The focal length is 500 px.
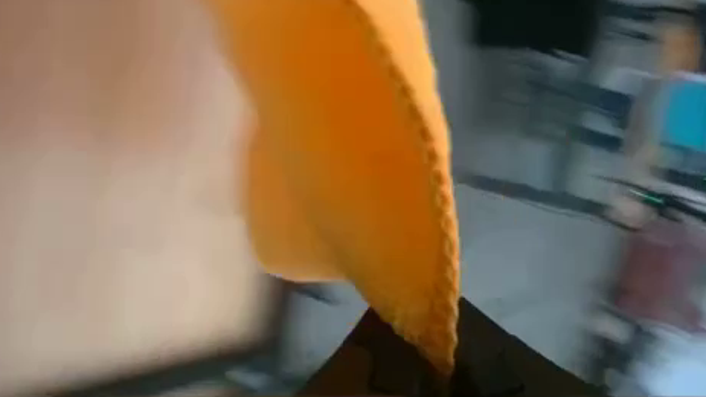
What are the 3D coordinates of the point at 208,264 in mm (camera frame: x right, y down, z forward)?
(-122, 56, 424)

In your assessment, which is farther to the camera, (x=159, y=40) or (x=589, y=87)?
(x=589, y=87)

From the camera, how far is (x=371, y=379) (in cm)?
6.2

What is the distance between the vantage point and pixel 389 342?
0.238 feet

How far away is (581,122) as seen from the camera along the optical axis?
316.6 centimetres

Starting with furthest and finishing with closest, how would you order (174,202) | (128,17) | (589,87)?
1. (589,87)
2. (174,202)
3. (128,17)

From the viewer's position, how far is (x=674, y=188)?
304.3cm

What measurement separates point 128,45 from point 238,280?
21.9 centimetres

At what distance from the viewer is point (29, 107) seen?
0.292 metres

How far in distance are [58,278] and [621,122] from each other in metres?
3.490

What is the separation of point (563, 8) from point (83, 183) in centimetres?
214.4

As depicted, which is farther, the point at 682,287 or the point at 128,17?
the point at 682,287

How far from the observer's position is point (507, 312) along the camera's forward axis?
3394 mm

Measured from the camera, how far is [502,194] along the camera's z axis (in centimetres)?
302.5

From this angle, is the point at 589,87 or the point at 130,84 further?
the point at 589,87

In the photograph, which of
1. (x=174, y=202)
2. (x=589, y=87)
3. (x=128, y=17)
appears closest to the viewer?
(x=128, y=17)

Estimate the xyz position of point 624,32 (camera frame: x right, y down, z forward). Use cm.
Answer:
(161.4, -98.3, 287.6)

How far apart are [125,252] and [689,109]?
314.4cm

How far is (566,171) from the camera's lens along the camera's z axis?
326.8 cm

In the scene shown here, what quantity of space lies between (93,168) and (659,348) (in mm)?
3821

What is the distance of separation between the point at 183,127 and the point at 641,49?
10.486 feet

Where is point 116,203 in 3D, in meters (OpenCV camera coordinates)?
(-0.161, 0.004, 0.346)

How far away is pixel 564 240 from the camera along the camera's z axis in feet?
11.079
